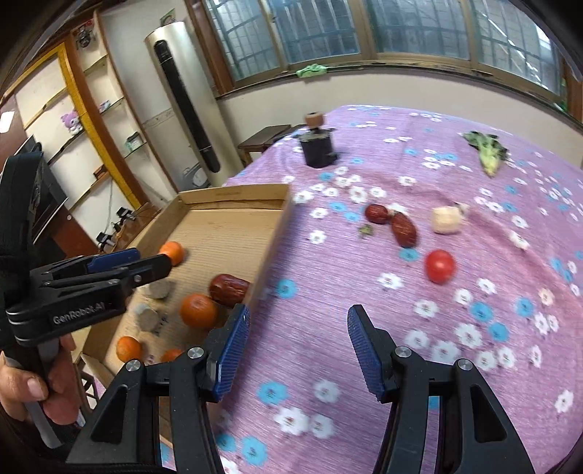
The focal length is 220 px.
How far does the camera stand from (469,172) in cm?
26.8

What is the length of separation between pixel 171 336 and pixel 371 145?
0.44m

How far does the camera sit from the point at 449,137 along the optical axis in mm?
353

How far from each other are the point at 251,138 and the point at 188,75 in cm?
80.2

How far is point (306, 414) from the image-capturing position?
0.448 ft

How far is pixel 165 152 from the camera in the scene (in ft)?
5.37

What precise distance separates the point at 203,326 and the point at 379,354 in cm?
16.8

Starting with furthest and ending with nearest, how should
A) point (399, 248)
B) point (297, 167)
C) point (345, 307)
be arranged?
point (297, 167) > point (399, 248) > point (345, 307)

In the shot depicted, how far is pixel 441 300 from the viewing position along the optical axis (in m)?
0.17

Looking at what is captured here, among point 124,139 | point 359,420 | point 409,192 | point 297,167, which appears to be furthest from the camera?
point 124,139

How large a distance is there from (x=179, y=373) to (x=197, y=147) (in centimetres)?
196.7

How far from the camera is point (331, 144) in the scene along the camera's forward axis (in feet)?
1.12

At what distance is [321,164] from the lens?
0.36m

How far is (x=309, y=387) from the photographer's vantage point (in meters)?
0.15

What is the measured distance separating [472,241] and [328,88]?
4.499 ft

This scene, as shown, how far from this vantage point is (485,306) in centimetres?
14.7

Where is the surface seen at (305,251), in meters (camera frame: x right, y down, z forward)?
(0.009, 0.000, 0.247)

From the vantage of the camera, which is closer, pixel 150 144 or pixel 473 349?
pixel 473 349

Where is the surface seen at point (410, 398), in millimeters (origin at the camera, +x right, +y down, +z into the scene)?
(34, 45, 51)

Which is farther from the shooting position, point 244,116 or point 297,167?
point 244,116

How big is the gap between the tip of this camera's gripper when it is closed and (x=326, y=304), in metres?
0.07

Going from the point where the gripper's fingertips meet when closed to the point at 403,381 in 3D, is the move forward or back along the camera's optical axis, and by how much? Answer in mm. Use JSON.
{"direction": "back", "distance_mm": 70}

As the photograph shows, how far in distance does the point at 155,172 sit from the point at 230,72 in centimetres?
114.5

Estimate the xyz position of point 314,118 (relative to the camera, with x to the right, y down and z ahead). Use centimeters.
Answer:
(2.7, -21.4, 31.7)

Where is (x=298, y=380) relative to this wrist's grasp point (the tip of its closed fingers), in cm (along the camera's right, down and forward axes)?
(0.0, 6.6, 2.8)

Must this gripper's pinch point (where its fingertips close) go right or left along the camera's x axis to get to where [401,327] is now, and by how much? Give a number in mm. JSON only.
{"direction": "right", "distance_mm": 84}

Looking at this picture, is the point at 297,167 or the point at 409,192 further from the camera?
the point at 297,167
